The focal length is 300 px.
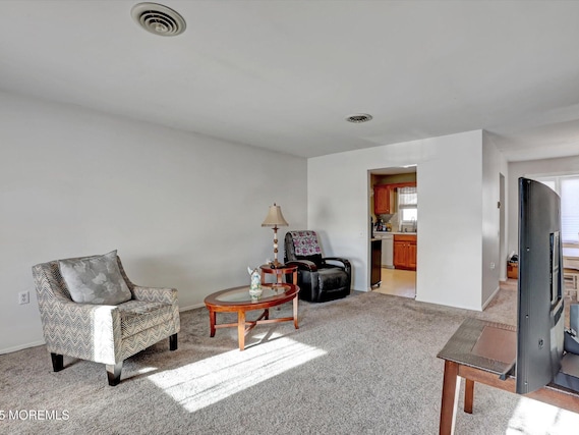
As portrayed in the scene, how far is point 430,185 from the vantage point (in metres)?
4.31

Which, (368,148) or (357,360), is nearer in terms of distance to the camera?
(357,360)

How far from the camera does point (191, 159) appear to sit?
13.4 ft

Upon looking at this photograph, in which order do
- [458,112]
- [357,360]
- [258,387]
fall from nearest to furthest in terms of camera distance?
[258,387]
[357,360]
[458,112]

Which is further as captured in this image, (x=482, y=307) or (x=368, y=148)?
(x=368, y=148)

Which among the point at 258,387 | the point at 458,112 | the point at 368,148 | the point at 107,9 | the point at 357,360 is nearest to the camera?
the point at 107,9

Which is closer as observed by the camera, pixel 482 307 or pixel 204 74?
pixel 204 74

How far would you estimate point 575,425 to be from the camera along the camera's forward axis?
175cm

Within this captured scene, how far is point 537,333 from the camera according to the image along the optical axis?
83 cm

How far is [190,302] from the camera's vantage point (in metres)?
4.03

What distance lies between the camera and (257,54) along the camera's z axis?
2120 millimetres

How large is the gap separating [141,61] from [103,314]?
72.8 inches

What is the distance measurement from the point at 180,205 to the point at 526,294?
3.77 m

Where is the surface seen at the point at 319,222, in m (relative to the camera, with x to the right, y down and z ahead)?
(0.55, 0.10, 5.64)

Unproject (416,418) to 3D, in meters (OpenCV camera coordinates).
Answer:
(0.76, 1.20, 1.80)

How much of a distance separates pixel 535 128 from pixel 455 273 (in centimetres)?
212

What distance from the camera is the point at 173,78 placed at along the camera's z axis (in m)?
2.51

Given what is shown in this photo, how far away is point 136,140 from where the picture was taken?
3.57m

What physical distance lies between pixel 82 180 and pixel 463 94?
385 centimetres

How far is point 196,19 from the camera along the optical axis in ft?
5.77

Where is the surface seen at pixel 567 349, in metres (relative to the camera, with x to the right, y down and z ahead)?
(1.06, 0.50, 1.13)

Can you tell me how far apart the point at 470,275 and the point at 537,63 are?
263cm

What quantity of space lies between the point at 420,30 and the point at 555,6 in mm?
676
